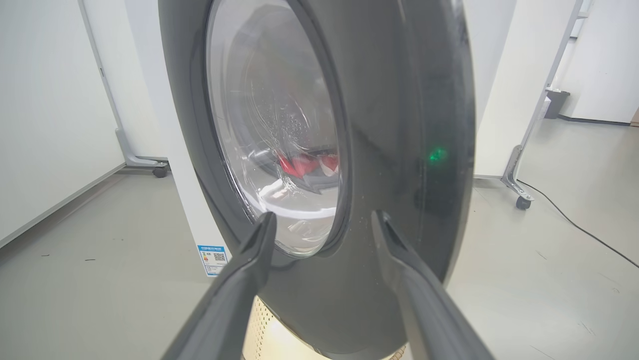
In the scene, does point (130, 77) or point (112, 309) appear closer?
point (112, 309)

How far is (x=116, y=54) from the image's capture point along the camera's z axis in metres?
0.957

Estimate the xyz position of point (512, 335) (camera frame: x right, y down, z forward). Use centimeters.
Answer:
(44.5, 33.2, 54.4)

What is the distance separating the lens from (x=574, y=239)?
2.763 feet

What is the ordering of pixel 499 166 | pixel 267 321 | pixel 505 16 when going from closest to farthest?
1. pixel 505 16
2. pixel 267 321
3. pixel 499 166

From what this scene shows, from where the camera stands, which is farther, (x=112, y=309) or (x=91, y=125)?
(x=91, y=125)

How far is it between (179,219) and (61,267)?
34.4 centimetres

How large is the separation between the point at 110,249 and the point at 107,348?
36.3 cm

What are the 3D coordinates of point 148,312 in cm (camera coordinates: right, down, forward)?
(-41.2, 28.9, 57.0)

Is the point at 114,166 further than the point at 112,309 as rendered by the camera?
Yes

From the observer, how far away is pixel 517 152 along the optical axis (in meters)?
1.055

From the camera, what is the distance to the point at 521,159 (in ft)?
3.575

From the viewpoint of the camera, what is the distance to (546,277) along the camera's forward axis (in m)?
0.696

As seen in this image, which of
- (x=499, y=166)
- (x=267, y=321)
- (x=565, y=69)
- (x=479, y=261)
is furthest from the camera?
(x=565, y=69)

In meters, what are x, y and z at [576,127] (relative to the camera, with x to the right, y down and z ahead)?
(2.500, -0.632, 2.260)

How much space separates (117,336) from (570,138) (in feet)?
9.851

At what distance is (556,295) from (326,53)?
0.900m

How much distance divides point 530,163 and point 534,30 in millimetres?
896

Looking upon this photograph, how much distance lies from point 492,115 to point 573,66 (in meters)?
2.430

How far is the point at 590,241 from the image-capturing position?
2.738 feet

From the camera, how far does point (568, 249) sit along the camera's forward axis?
79.7 centimetres

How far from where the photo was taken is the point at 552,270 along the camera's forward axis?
71.6 cm

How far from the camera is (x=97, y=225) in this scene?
0.846 m
